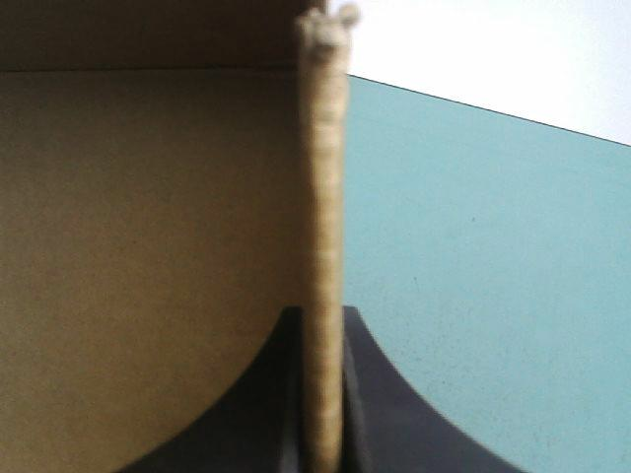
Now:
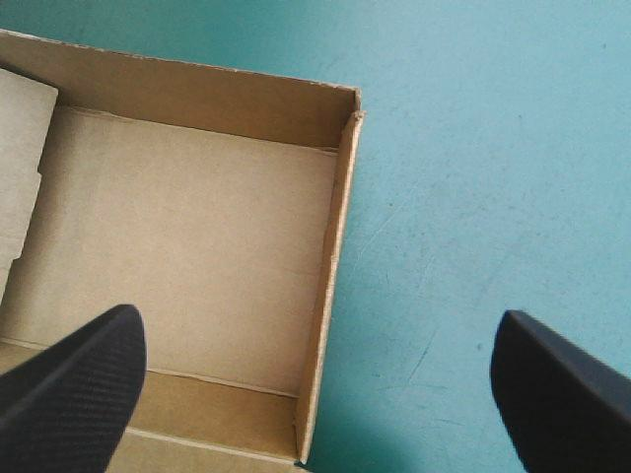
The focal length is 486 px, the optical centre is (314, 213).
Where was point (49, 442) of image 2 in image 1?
on the gripper
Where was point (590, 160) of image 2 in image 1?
[484, 317]
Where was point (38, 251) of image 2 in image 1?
out of view
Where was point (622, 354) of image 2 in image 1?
out of view
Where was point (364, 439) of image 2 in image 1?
out of view
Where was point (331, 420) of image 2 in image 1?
out of view
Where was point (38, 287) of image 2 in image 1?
out of view
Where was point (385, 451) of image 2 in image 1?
out of view
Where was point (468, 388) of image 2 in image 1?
out of view
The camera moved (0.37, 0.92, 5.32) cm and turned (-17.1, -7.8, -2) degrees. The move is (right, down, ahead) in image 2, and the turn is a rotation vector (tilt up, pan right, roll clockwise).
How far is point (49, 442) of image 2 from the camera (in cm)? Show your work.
In image 1: it moves with the camera, so can't triangulate
Depth by eye ~ 8.2 cm
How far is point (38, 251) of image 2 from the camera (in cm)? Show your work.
In image 1: out of view, so can't triangulate
Depth by eye ~ 35.1 cm
